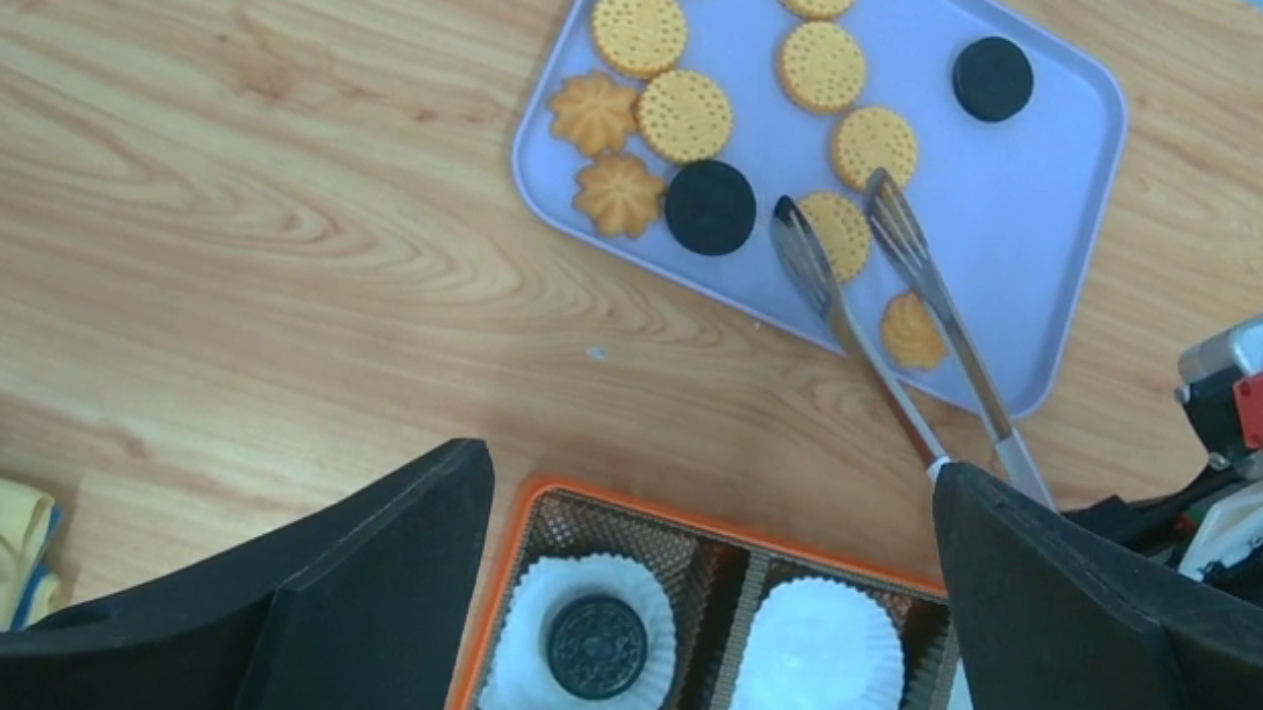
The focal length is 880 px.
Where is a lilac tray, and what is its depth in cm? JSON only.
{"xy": [1010, 183], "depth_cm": 49.0}
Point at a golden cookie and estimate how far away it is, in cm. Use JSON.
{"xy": [641, 35], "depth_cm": 42.7}
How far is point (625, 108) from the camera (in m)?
0.424
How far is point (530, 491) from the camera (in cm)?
36.2
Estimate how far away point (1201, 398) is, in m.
0.242
